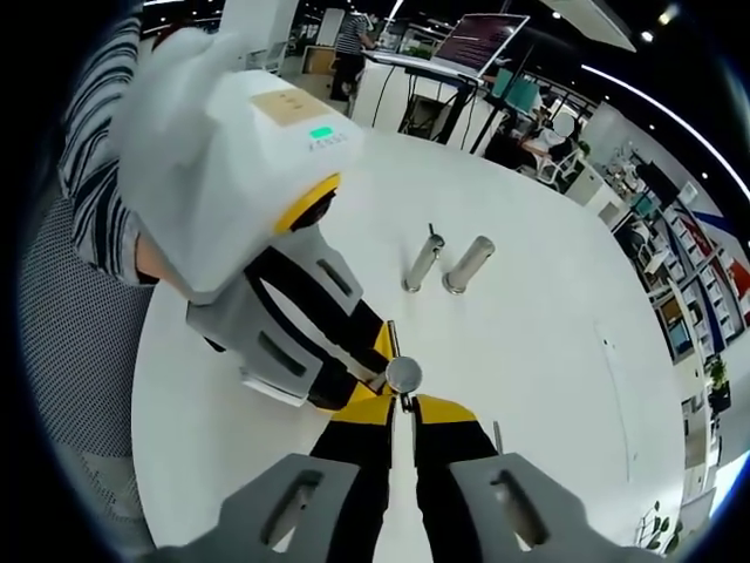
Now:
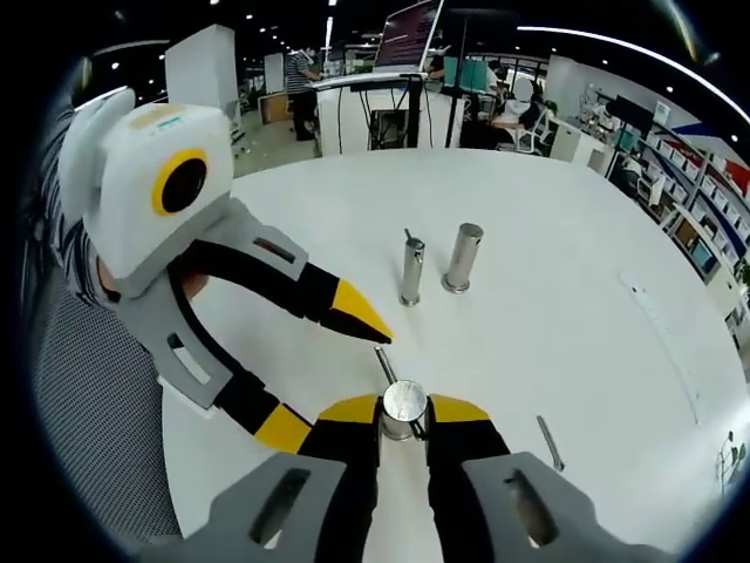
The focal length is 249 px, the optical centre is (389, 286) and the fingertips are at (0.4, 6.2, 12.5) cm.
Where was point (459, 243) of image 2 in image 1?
[471, 251]
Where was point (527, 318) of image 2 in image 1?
[508, 335]
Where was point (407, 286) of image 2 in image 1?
[413, 274]
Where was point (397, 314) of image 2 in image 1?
[398, 297]
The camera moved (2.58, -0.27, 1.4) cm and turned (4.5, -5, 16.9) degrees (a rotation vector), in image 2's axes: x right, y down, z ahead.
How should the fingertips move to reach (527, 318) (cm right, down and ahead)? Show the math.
Match in image 1: (508, 335)
Lens distortion: too large to triangulate
Estimated depth: about 20.7 cm
Right of the camera: about 12.9 cm
Down from the camera: about 3.0 cm
From the fingertips = (right, down, depth) - fingertips = (12.9, 3.0, 20.7) - (0.4, 6.2, 12.5) = (12.5, -3.2, 8.2) cm
Is that point where the fingertips would close? no
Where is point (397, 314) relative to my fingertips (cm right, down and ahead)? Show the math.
Match in image 1: (398, 297)
Lens distortion: small
Without the rotation = (398, 297) rotated by (-4.5, 5, -16.9) degrees = (425, 310)
Shift in x = 425 - 397 = 28 px
Pixels from centre = 425 - 389 = 36 px
Depth = (focal length * move right - pixels from centre * move ahead) / shift = (249 * 2.58 - 36 * 1.4) / 28 = (642.42 - 50.4) / 28 = 592.02 / 28 = 21.1 cm
Right of the camera = (x - centre x) * depth / focal length = (397 - 389) * 21.1 / 249 = 0.7 cm
Down from the camera = (y - centre y) * depth / focal length = (314 - 286) * 21.1 / 249 = 2.4 cm
From the fingertips = (right, down, depth) - fingertips = (0.7, 2.4, 21.1) - (0.4, 6.2, 12.5) = (0.3, -3.8, 8.6) cm
Is that point where the fingertips would close? no
